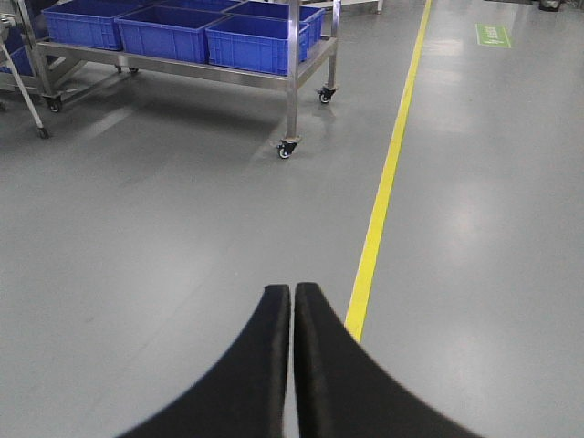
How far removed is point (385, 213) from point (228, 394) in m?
1.876

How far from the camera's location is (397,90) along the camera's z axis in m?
3.078

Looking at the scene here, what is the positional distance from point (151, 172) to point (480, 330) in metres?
1.263

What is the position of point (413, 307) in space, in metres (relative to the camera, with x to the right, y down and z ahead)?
(0.397, 0.332, 1.469)

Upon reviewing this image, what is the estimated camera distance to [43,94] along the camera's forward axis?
263.2 centimetres

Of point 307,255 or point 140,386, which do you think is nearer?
point 140,386

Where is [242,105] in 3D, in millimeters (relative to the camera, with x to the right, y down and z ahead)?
(-252, -511, 2314)

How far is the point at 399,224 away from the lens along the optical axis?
183.7 centimetres

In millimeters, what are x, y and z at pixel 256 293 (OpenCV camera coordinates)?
(-93, 239, 1218)

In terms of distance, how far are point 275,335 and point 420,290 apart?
1.531 m

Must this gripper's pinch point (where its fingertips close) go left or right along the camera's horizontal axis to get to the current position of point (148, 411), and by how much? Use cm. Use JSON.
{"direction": "left", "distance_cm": 30.7}

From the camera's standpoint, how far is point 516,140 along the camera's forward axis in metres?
2.482

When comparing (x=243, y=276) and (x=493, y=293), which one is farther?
(x=493, y=293)

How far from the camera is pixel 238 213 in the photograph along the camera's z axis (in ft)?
5.033

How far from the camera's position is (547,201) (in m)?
1.999

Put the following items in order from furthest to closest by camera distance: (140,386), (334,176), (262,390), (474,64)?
(474,64) → (334,176) → (140,386) → (262,390)

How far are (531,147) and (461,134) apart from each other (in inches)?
14.12

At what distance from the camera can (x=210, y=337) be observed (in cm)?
109.8

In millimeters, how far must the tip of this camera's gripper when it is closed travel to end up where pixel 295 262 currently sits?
1524

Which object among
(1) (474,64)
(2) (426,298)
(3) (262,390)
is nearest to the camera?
(3) (262,390)

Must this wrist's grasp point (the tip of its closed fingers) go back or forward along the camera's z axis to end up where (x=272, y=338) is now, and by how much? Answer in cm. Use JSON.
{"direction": "back", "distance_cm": 3.2}

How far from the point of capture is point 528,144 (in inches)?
96.22

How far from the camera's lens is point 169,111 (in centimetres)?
219.3

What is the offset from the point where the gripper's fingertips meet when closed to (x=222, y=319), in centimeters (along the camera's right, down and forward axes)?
(-17.4, 26.0, 101.8)

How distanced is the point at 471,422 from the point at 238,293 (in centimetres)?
67.8

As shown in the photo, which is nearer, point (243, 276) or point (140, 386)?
point (140, 386)

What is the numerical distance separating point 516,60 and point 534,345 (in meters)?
2.997
